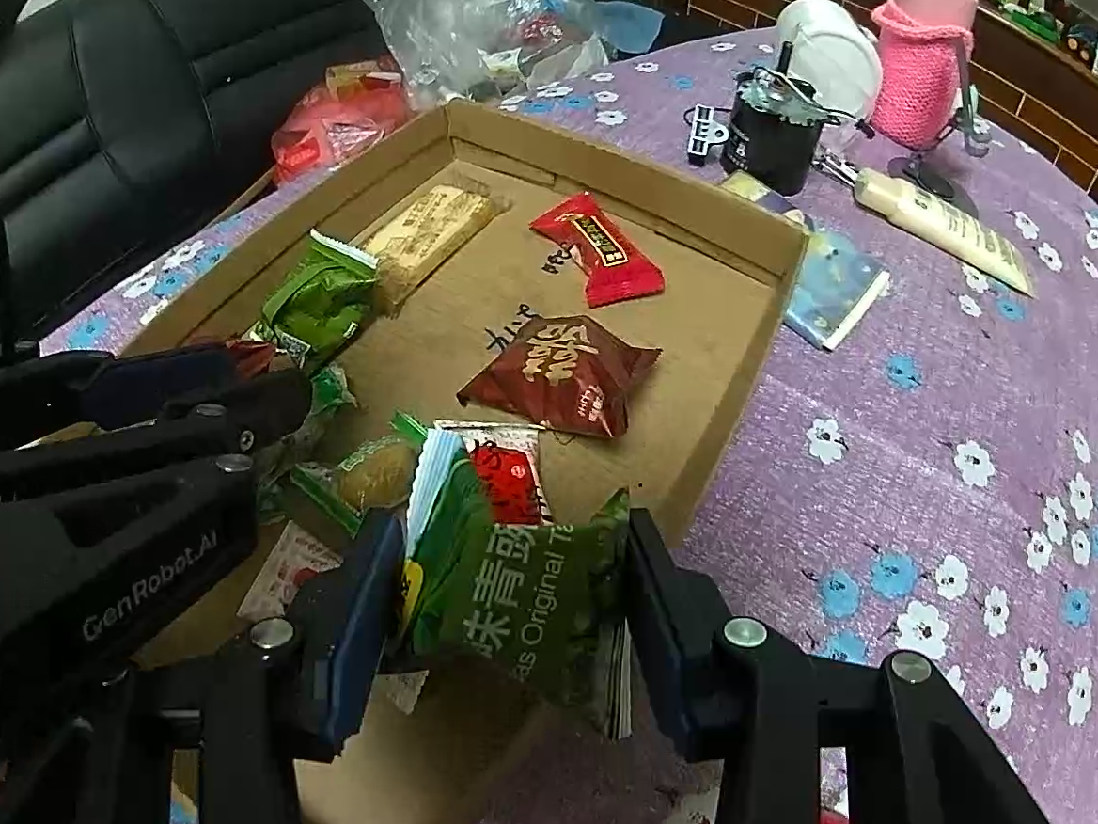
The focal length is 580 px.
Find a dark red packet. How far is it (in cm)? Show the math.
Location: (563, 374)
Opposite edges: (544, 424), (575, 317)
Size in pixels = √((575 - 544)² + (424 - 317)²) = 111 px
Physical size ≈ 3.7 cm
Distance = focal length × physical size / size in pixels = 580 × 3.7 / 111 = 19.3 cm
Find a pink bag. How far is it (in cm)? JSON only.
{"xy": [918, 60], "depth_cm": 30.1}
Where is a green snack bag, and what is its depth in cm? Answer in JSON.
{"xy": [323, 302], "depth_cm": 22.0}
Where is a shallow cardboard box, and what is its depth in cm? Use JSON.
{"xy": [412, 782], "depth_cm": 13.7}
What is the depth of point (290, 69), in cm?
88.5
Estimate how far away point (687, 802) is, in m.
0.13
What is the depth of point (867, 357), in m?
0.23
